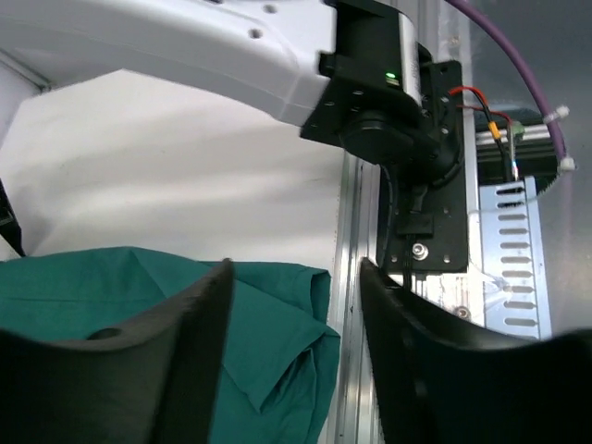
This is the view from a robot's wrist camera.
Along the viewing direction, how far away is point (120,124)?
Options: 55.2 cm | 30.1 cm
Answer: 55.2 cm
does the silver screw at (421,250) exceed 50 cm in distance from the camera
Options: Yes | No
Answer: No
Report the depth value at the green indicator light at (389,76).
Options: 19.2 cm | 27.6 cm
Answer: 19.2 cm
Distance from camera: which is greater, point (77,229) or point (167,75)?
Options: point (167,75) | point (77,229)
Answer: point (77,229)
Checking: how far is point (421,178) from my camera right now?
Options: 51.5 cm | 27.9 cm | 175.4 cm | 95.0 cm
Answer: 27.9 cm
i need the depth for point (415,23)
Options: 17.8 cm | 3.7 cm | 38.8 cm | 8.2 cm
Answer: 38.8 cm
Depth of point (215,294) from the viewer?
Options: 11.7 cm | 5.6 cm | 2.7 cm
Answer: 11.7 cm
